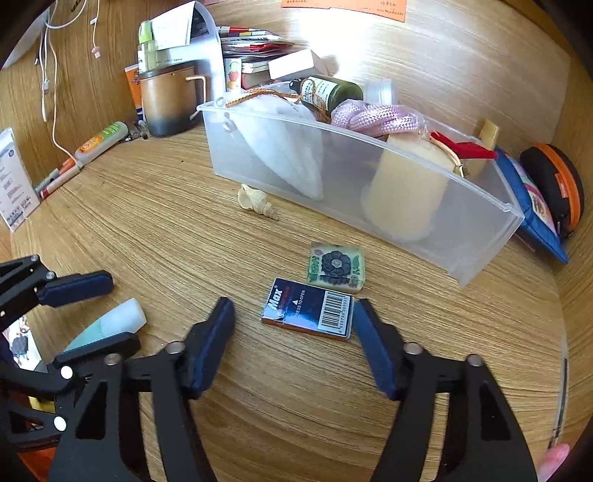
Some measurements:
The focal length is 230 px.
sensor-to-dark blue Max box located at (307, 313) distance ... 0.120 metres
distance point (395, 363) to the seashell located at (255, 204) ... 0.142 metres
distance camera to the seashell located at (255, 204) ... 0.171 metres
point (344, 376) camera distance ... 0.103 metres
the flower tile located at (336, 266) depth from viewpoint ... 0.135 metres
camera depth of point (174, 309) ... 0.122 metres
point (126, 250) observed depth ... 0.146 metres
point (395, 363) z-depth ... 0.067 metres
